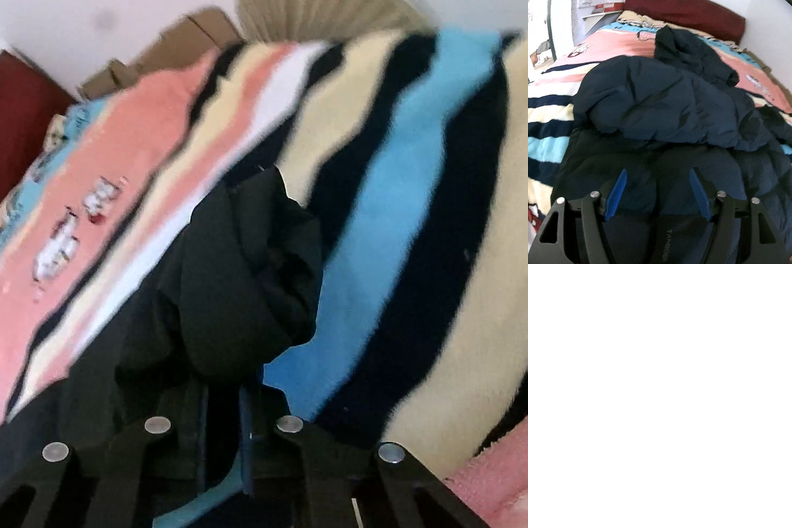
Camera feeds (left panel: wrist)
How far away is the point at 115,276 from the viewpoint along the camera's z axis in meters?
0.299

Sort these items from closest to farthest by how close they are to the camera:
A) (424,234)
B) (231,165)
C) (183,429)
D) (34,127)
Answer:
(183,429), (424,234), (231,165), (34,127)

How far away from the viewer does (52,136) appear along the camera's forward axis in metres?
1.072

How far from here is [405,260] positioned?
144mm

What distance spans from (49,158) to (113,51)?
0.462 meters

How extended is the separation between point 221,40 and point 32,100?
3.879 feet

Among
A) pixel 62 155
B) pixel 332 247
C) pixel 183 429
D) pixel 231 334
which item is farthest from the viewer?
pixel 62 155

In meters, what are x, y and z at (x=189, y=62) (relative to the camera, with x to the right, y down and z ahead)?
(-0.126, -0.377, 0.520)

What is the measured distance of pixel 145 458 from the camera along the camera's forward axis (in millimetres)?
62

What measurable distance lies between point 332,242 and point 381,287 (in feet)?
0.131

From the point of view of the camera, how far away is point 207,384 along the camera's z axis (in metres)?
0.096

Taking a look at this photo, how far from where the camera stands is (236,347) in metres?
0.095

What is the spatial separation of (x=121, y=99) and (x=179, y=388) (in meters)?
0.820

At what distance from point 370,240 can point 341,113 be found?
0.099 m

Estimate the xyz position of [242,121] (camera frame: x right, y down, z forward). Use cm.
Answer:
(-1.7, -13.0, 28.3)

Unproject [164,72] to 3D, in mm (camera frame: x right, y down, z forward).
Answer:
(-171, -354, 511)

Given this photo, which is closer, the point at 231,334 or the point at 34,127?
the point at 231,334

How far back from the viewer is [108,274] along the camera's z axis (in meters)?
0.314

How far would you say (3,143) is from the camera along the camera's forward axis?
3.378 feet

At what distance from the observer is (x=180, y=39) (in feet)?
1.612

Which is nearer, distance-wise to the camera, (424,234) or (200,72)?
(424,234)

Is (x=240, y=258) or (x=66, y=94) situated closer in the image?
(x=240, y=258)

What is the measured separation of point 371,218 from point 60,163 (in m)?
0.930
